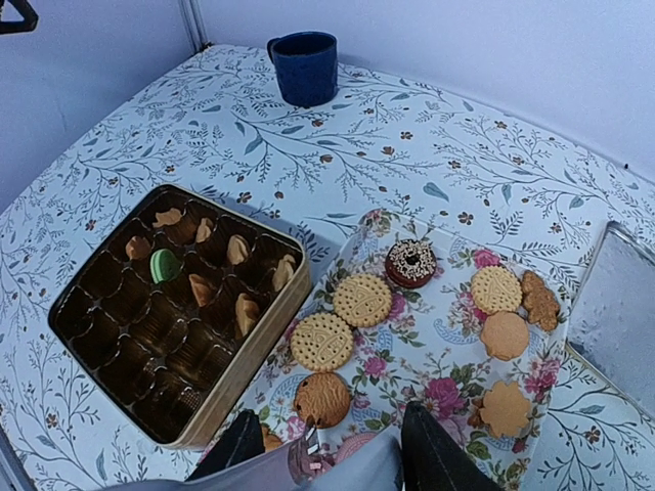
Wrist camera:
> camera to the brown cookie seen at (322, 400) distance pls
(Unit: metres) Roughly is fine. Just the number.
0.24
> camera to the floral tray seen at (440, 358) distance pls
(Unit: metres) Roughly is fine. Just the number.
0.25
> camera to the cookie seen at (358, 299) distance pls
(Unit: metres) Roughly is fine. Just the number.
0.28
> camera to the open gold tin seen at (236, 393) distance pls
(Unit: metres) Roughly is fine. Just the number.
0.23
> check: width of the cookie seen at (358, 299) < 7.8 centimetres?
yep
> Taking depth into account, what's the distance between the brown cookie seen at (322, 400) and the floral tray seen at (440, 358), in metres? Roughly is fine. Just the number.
0.10
